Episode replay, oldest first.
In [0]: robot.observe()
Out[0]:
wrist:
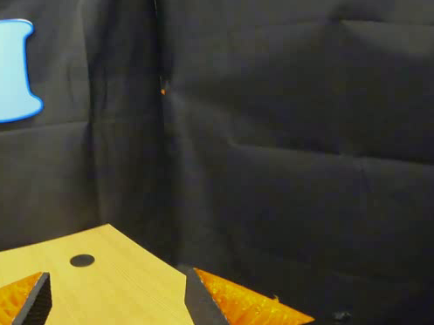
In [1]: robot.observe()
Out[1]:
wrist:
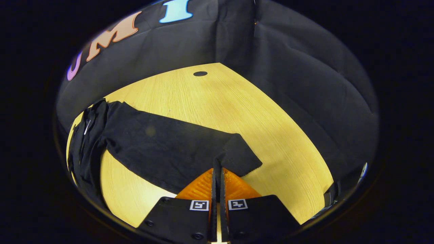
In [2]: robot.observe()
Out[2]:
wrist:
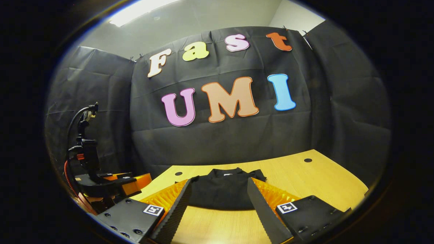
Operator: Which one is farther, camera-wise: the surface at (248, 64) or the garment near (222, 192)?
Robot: the surface at (248, 64)
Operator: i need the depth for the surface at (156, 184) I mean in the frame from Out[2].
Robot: 51.1 cm
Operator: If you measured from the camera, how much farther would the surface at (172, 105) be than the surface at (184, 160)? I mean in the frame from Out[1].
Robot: 8.0 cm
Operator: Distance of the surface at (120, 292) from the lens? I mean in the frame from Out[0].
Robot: 41.1 cm
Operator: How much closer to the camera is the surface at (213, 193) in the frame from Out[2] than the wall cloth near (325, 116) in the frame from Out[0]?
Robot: 30.4 cm
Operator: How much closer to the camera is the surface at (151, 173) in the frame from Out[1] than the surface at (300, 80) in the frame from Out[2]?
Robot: 54.8 cm
